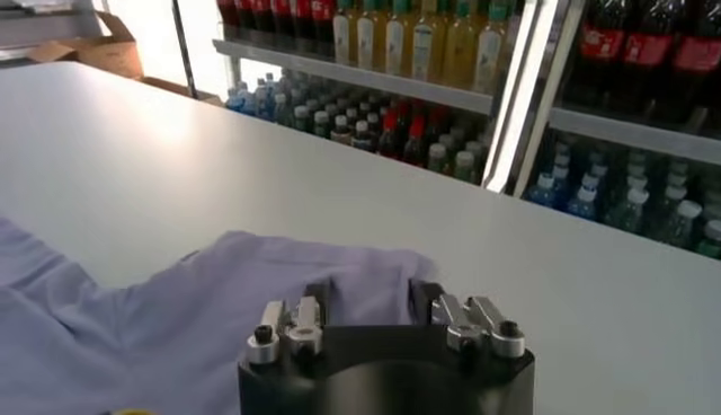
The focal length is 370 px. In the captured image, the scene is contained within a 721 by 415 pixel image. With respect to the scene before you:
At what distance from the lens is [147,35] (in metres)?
2.299

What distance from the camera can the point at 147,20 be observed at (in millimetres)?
2235

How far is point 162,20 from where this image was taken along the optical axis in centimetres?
214.9

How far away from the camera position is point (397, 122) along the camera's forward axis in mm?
909

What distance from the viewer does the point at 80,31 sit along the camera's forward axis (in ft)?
7.621

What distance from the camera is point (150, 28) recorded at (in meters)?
2.247

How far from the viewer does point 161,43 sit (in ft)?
7.369

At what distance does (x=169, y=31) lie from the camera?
2152mm
